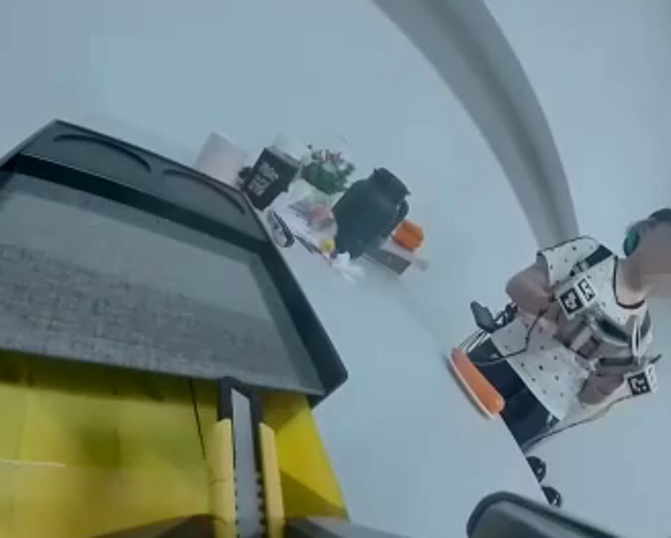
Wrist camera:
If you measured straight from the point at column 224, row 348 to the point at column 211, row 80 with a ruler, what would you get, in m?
0.800m.

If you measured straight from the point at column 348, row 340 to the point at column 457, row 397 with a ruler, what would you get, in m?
0.302m.

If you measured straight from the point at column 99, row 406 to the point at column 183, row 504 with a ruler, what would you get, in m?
0.071m.

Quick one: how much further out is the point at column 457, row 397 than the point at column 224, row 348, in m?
0.433m.

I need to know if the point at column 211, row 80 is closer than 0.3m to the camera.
No.

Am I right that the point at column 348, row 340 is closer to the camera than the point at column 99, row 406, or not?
No.

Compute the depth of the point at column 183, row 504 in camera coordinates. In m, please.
0.110m.

